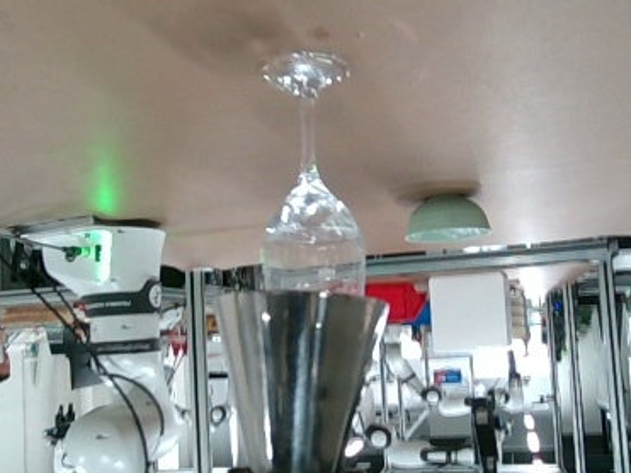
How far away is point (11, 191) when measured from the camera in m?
0.83

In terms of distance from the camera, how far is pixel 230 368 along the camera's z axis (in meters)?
0.14

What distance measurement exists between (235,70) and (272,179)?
343mm

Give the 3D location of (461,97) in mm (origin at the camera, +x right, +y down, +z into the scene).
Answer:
(129, -121, 585)

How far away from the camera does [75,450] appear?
3.179ft

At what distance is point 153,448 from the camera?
1008 millimetres

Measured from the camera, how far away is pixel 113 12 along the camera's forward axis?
1.337 feet

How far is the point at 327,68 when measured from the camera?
49.9 centimetres

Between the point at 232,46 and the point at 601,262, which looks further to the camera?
the point at 601,262

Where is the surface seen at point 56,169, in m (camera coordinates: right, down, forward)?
(-0.285, -0.073, 0.741)

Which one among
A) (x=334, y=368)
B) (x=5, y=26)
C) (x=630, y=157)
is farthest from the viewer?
(x=630, y=157)

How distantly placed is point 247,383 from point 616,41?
1.482 ft

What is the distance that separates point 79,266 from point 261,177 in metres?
0.40

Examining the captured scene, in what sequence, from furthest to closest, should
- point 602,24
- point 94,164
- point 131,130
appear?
1. point 94,164
2. point 131,130
3. point 602,24

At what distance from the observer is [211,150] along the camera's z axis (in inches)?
27.79

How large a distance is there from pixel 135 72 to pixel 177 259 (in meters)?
1.11

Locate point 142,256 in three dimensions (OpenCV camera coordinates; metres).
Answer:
(-0.278, 0.033, 1.069)

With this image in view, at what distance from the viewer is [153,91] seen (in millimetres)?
531

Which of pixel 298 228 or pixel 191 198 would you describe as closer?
pixel 298 228

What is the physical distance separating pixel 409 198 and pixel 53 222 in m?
0.55

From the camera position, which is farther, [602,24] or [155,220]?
[155,220]

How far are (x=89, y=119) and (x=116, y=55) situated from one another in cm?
14.1

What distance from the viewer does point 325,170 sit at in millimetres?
814
